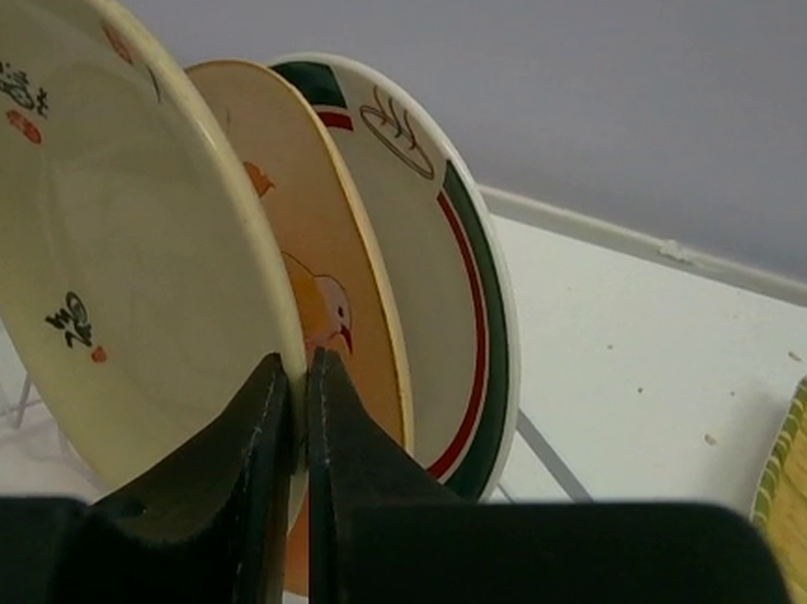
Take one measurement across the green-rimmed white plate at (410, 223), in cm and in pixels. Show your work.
Physical size ~ 14.2 cm
Opposite edges: (349, 60), (501, 472)
Size in pixels = sqrt((501 - 349)**2 + (472 - 60)**2) = 439 px
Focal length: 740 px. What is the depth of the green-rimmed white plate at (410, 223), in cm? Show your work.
Depth = focal length * physical size / size in pixels = 740 * 14.2 / 439 = 23.9 cm
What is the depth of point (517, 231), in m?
0.522
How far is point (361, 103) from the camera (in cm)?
25.7
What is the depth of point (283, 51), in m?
0.501
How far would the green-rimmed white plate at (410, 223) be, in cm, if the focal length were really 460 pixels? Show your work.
Depth = focal length * physical size / size in pixels = 460 * 14.2 / 439 = 14.9 cm
